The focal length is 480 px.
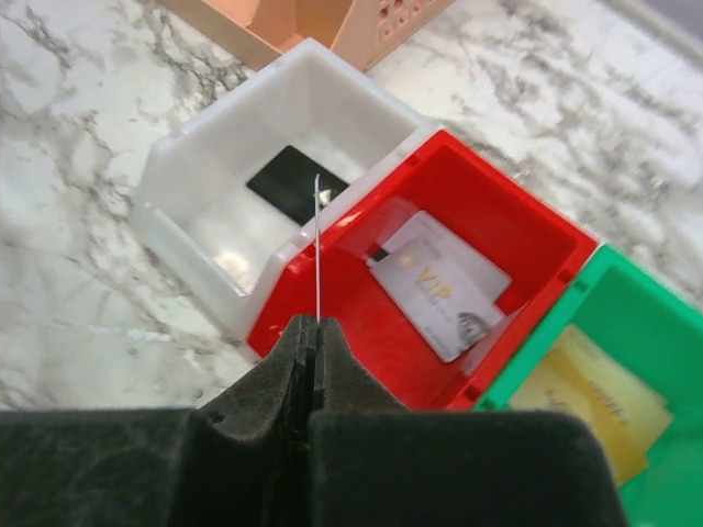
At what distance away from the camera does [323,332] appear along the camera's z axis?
127mm

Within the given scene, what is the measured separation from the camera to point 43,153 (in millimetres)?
379

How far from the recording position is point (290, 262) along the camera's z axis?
0.262 meters

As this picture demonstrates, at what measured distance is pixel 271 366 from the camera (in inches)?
3.95

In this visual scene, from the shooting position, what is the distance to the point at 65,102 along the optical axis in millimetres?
403

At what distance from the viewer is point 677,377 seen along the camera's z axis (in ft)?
0.957

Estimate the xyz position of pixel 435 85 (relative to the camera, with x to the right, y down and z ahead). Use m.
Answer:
(0.076, -0.162, 0.434)

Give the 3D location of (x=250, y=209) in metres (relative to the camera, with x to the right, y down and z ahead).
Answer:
(-0.077, -0.042, 0.363)

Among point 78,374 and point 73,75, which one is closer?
point 78,374

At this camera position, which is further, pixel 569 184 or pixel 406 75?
pixel 406 75

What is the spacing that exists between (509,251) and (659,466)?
15.4 cm

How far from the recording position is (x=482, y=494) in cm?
3.0

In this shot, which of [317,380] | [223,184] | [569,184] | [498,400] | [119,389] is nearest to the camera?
[317,380]

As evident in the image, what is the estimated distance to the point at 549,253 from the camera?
29.8 centimetres

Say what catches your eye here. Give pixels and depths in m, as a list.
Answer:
- black card (290,186): 0.371 m
- white bin (186,165): 0.313 m
- gold card (593,404): 0.309 m

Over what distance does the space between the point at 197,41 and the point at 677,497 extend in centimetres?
49.6

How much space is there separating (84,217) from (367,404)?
0.349 metres

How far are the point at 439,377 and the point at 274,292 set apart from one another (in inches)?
4.95
